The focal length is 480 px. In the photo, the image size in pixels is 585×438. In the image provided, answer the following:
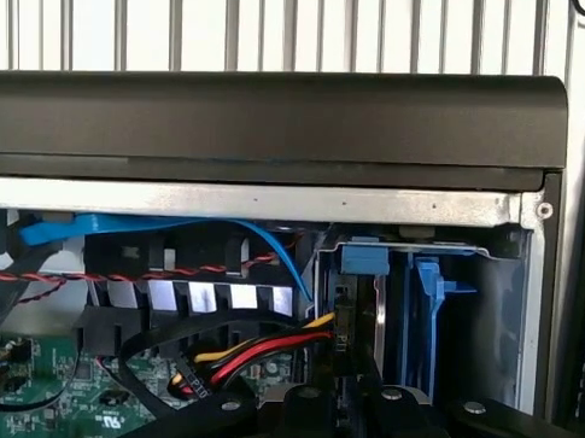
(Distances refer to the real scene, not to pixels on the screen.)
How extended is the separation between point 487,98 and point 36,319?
13.05 inches

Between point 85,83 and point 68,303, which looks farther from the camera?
point 68,303

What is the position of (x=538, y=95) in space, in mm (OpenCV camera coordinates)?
(76, -38, 144)

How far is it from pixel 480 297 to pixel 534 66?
0.637 feet

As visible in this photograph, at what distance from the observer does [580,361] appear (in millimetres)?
289

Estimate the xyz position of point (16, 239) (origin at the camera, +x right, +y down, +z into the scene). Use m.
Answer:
(-0.112, 0.008, 0.193)

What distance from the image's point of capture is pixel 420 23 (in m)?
0.319

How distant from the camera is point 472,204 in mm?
147

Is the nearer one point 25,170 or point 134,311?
point 25,170

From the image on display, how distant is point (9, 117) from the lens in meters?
0.163

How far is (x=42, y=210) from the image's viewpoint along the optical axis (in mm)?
171

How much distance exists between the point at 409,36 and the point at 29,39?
27.0 centimetres

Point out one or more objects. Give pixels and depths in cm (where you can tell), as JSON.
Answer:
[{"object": "disk", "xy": [380, 317], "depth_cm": 17.2}, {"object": "blue data cable", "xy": [159, 226]}]

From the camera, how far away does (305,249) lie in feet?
0.715

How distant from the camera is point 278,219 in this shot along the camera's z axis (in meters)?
0.155

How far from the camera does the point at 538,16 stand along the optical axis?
30.9 cm

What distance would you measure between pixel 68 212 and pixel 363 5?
0.805ft

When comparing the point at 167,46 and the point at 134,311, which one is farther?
the point at 167,46
